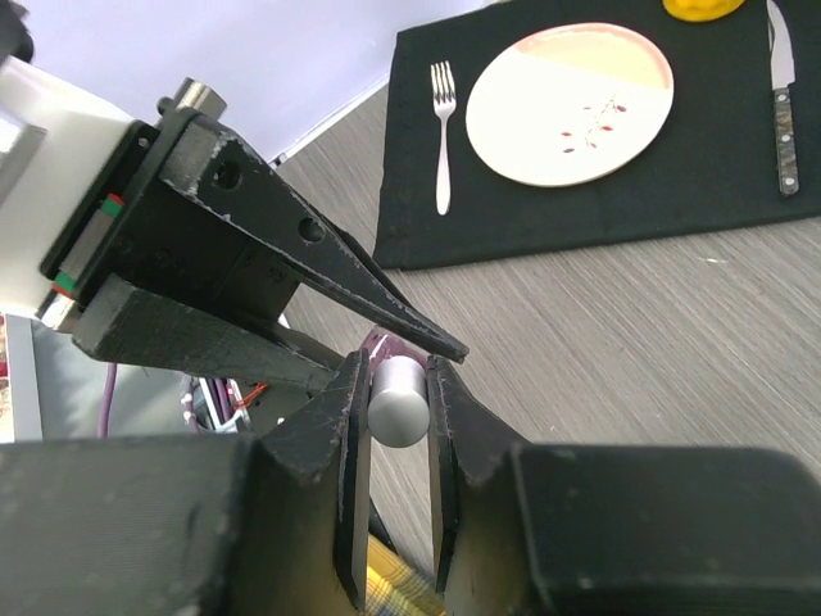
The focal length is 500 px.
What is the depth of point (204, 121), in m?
0.129
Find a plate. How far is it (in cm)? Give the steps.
Pixel: (574, 99)
Endpoints: (467, 125), (672, 84)
Size in pixels = √((672 - 467)² + (125 - 84)²) = 209 px
Real size ≈ 20.6 cm
Depth = focal length · real size / size in pixels = 500 · 20.6 / 209 = 49.3 cm
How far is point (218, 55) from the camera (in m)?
0.586
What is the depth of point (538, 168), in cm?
50.9
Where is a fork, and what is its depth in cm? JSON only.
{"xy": [443, 84], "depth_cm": 59.4}
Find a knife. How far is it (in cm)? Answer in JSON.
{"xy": [783, 64], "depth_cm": 46.6}
